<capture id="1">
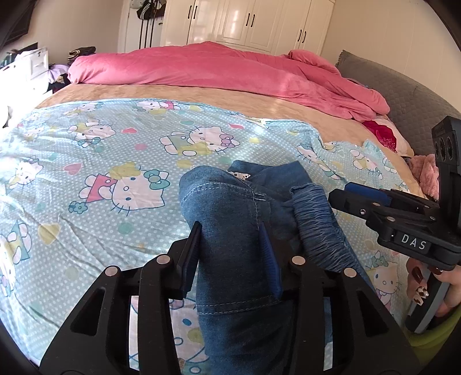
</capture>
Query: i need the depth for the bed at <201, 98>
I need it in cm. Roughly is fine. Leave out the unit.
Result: 46
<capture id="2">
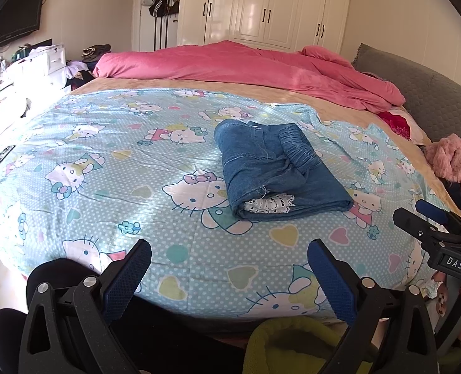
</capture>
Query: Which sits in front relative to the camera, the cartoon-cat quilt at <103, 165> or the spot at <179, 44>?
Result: cartoon-cat quilt at <103, 165>
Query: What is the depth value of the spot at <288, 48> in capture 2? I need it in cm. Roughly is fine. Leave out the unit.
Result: 215
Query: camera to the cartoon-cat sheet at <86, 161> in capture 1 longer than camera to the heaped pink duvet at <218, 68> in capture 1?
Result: nope
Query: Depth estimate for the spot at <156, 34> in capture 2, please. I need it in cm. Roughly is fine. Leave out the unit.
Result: 236
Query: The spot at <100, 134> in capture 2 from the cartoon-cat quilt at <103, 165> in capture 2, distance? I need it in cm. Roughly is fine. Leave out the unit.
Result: 13
